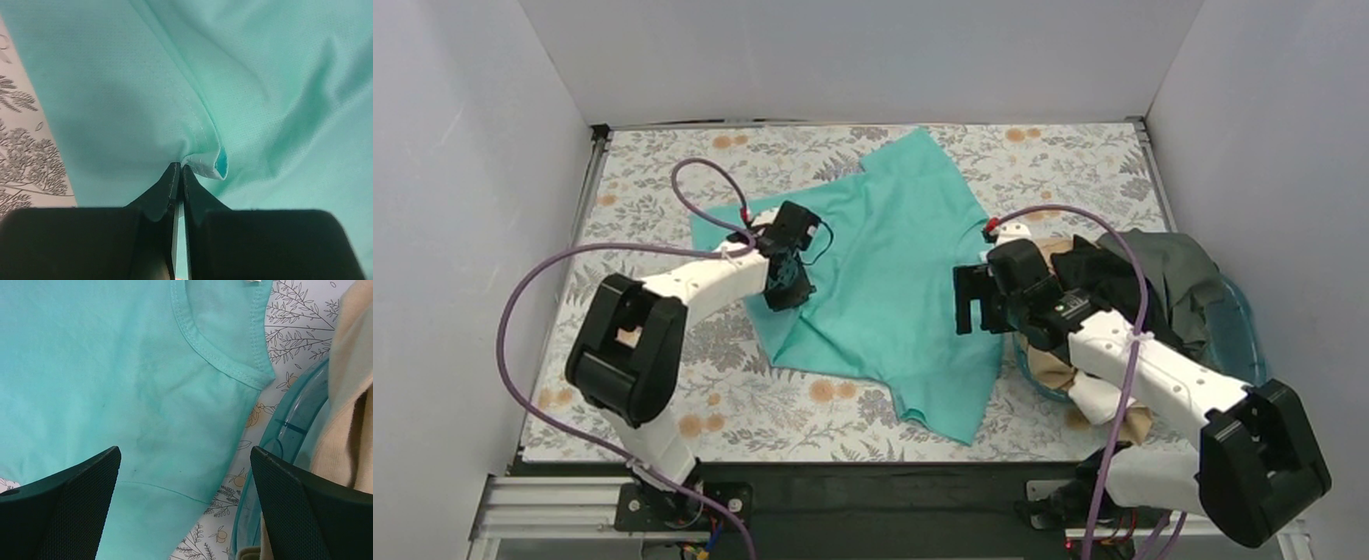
Q1. Tell me the distance from the viewpoint to the teal t-shirt @ (262, 88).
A1. 14.9 cm.

Q2. Tell me the distance from the viewpoint to the point at (315, 197).
A2. 19.0 cm.

Q3. Tell me the distance from the viewpoint to the point at (305, 249).
A3. 2.9 cm.

Q4. Tell me the distance from the viewpoint to the point at (123, 104).
A4. 14.6 cm.

Q5. Tell me the distance from the viewpoint to the point at (51, 109).
A5. 14.4 cm.

Q6. Tell me the distance from the viewpoint to the point at (163, 97).
A6. 14.5 cm.

